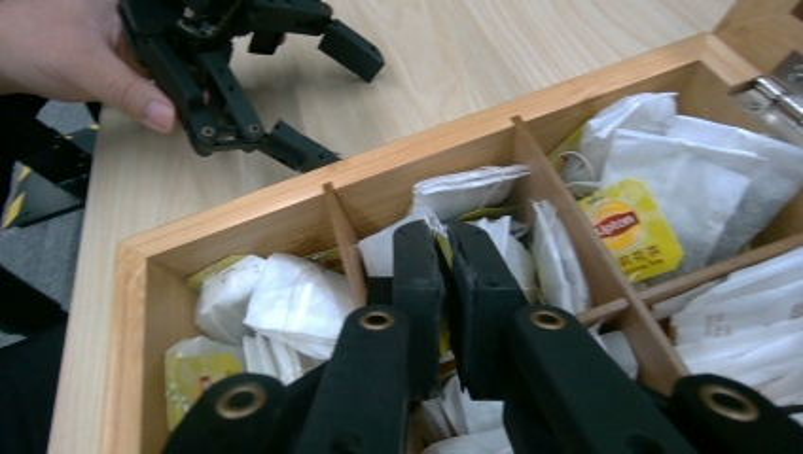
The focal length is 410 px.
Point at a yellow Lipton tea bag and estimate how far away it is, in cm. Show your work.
Pixel: (620, 209)
Endpoints: (609, 188), (658, 274)
Apparent size = sqrt((658 - 609)^2 + (274 - 188)^2) = 99 px
True size ≈ 3.0 cm
Depth = focal length * true size / apparent size = 410 * 3.0 / 99 = 12.4 cm
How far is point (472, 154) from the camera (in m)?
0.15
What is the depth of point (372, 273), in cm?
14.0
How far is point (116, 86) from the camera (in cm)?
20.1
